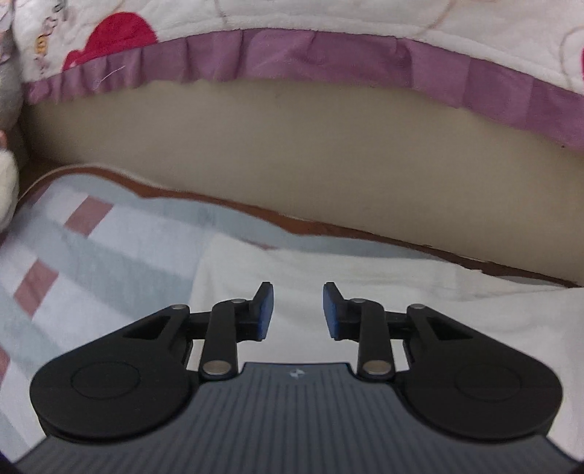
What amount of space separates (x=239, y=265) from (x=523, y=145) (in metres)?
0.306

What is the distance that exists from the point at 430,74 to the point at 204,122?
8.83 inches

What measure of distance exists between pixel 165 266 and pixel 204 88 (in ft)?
0.620

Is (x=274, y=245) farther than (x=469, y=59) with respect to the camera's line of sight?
Yes

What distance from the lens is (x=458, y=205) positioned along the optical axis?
0.245m

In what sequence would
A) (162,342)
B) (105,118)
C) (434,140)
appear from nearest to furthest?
(162,342) → (434,140) → (105,118)

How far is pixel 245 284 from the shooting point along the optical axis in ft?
0.850

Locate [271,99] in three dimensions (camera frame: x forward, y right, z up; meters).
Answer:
(0.225, -0.024, 0.126)

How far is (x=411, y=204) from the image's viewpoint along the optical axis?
0.263 m

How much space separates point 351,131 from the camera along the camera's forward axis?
229 mm

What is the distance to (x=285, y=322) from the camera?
0.234 meters

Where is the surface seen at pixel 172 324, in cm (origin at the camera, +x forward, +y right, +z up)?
(8.1, -4.2, -2.9)

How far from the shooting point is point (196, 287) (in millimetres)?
252

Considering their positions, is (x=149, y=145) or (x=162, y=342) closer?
(x=162, y=342)

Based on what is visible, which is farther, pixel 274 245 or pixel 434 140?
pixel 274 245

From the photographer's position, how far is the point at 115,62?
0.705ft

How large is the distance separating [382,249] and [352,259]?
4.0cm

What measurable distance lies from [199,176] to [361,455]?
334 mm

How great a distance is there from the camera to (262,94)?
0.224 meters

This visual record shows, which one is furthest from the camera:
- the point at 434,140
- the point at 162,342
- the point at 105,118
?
the point at 105,118

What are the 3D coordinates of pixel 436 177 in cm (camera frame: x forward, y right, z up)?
(23.4, 13.4, 5.8)

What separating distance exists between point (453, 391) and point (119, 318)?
272 mm

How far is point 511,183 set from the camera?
0.672 feet
